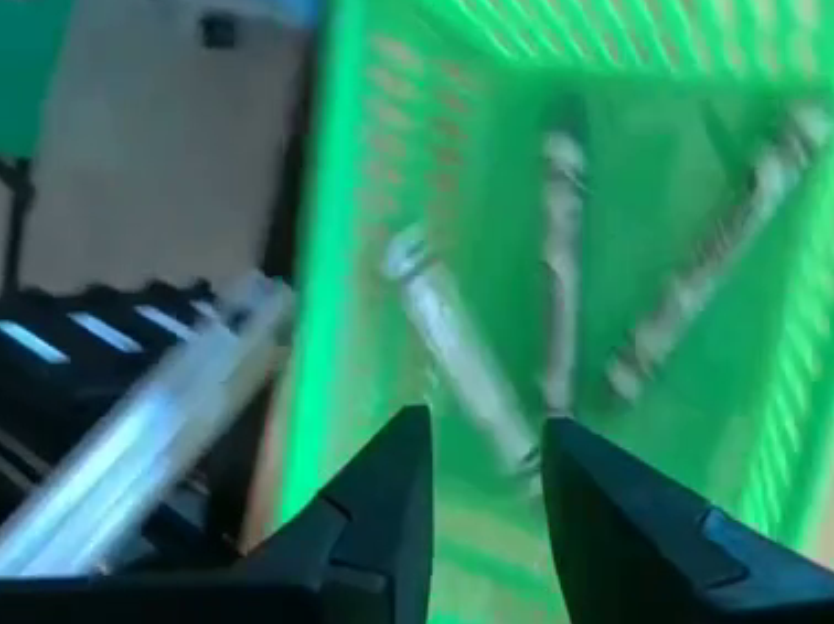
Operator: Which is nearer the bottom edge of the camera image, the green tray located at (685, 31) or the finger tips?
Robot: The finger tips.
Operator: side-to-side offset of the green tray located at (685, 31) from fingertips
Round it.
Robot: Right by 4 centimetres.
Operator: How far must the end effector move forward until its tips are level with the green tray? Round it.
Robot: Roughly 6 centimetres.
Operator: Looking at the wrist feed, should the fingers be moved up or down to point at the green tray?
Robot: Up.
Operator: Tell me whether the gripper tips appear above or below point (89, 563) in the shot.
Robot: Above.
